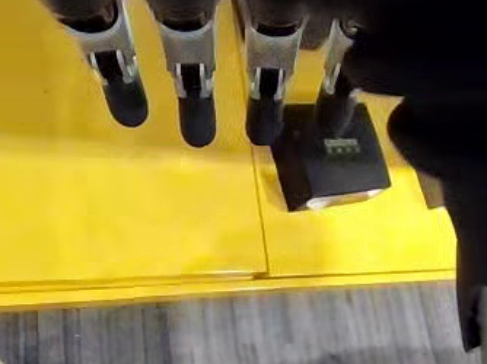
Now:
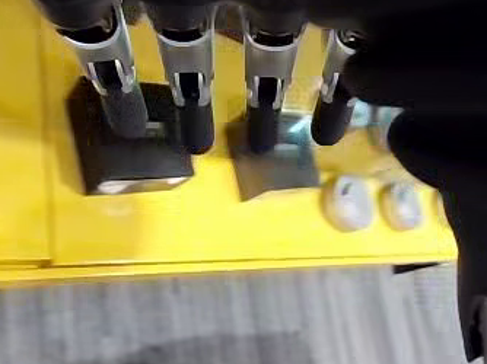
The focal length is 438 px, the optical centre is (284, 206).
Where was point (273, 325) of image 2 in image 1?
[449, 339]
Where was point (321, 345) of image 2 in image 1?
out of view
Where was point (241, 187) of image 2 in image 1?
[426, 195]
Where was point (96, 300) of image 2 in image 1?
[280, 309]
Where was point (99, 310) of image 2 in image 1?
[282, 319]
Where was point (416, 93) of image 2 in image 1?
on the gripper
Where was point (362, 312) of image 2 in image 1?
out of view
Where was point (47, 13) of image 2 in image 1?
on the gripper
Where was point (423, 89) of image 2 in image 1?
on the gripper
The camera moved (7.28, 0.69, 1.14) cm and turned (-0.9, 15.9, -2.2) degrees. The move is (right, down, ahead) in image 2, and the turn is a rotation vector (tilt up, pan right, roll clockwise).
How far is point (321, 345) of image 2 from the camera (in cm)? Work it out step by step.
Same point in image 1: out of view, so can't triangulate
Depth ~ 86.1 cm
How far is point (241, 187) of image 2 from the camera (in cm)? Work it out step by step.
Same point in image 1: (426, 195)
Lens distortion: small
Without the rotation = (426, 195) rotated by (0.9, -15.9, 2.2) degrees = (300, 192)
Disparity in x = 300 - 241 = 59 px
Pixels from centre = 300 - 284 = 16 px
Depth = (focal length * move right - pixels from centre * move ahead) / disparity = (438 * 7.28 - 16 * 1.14) / 59 = (3188.64 - 18.24) / 59 = 3170.4 / 59 = 53.7 cm
